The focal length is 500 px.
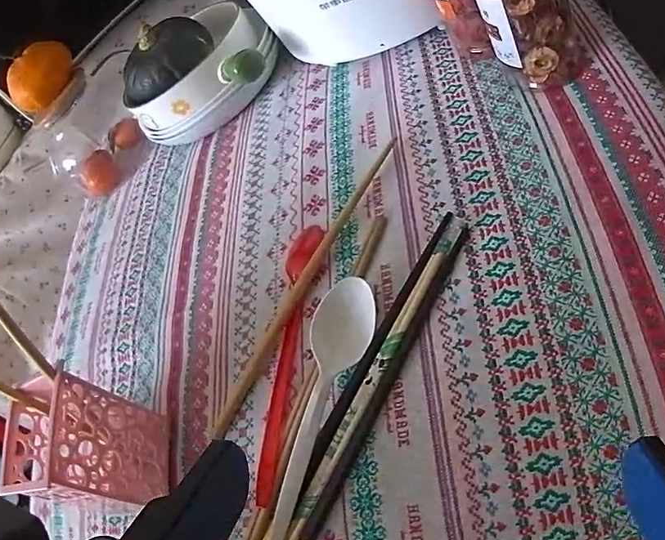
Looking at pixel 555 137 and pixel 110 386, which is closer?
pixel 555 137

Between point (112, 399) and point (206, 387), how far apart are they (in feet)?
0.220

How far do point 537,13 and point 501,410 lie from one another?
0.761 feet

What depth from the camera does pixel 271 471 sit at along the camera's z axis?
0.265 m

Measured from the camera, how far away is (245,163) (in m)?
0.431

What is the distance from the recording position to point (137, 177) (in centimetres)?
52.8

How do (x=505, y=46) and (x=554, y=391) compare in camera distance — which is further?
(x=505, y=46)

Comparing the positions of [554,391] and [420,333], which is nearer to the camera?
[554,391]

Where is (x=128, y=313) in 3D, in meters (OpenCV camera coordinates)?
(-0.182, 0.035, 0.420)

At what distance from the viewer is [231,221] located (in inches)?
15.81

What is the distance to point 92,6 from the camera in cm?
52.9

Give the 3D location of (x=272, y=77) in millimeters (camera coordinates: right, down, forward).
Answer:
(-67, -194, 486)

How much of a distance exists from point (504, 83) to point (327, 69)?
181 millimetres

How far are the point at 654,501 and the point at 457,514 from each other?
0.150 m

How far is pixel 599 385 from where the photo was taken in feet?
0.669

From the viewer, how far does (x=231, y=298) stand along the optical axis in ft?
1.178

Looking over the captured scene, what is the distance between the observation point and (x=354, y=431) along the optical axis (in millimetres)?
255
